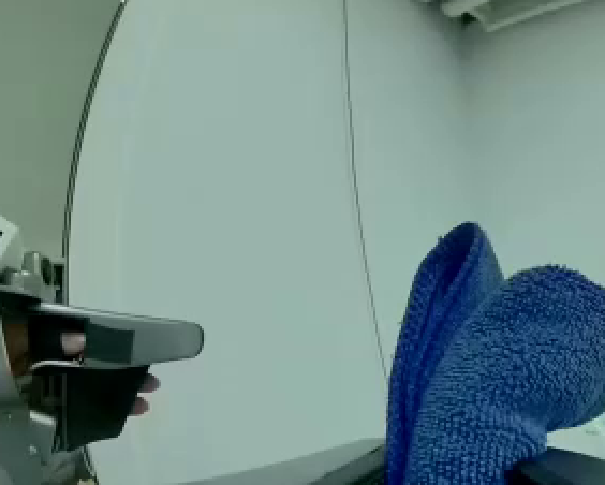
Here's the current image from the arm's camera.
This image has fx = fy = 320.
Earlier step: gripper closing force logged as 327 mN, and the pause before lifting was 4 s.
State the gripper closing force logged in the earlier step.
327 mN
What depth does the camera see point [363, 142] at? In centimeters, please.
113.5 cm
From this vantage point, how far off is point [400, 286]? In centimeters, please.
116.8 cm
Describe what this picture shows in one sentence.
A bunched-up blue cloth is at the lower right in front of pale walls, with a dark gripper finger and part of a person's hand at the left edge.
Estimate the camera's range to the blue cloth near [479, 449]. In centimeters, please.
6.0 cm
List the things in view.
A blue cloth, dark gripper parts, a person's fingers, pale walls and a thin dark line running down the pale surface.
